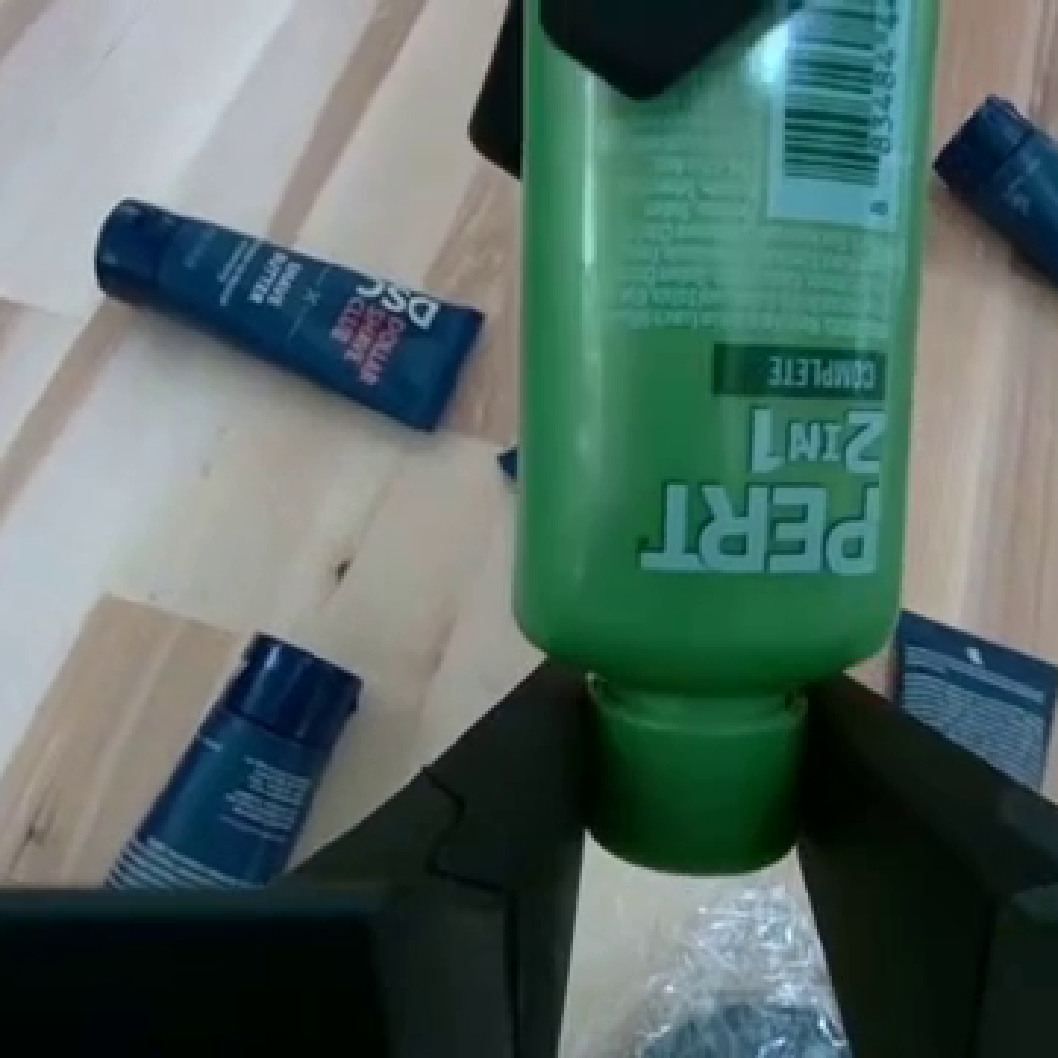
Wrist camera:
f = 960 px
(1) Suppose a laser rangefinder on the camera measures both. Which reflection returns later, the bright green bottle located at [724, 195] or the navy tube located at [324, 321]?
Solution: the navy tube
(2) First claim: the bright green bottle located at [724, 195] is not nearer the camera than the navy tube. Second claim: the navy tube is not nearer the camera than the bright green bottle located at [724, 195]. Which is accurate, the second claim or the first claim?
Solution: the second claim
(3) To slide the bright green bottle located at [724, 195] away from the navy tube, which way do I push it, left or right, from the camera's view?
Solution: right
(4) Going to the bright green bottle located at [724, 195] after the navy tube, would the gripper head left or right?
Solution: right
